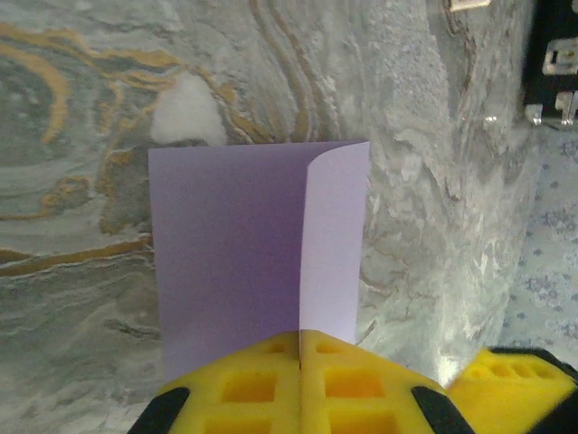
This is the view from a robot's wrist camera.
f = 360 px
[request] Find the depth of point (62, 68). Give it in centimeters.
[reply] Roughly 6.7 centimeters
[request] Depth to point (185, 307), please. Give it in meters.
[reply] Roughly 0.095 meters
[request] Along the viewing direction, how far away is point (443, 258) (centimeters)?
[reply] Roughly 26.1 centimeters
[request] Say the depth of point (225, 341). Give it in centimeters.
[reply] Roughly 10.0 centimeters
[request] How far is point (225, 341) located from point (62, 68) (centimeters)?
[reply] Roughly 7.6 centimeters
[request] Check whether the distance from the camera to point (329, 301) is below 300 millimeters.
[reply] Yes
